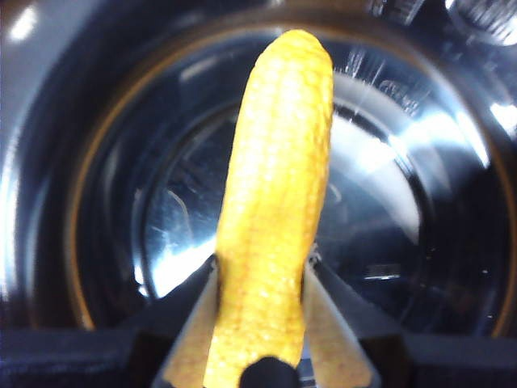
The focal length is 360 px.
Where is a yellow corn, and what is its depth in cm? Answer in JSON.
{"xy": [279, 162], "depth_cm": 11.8}
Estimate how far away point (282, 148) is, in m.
0.118
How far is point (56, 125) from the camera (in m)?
0.138
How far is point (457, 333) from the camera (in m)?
0.170
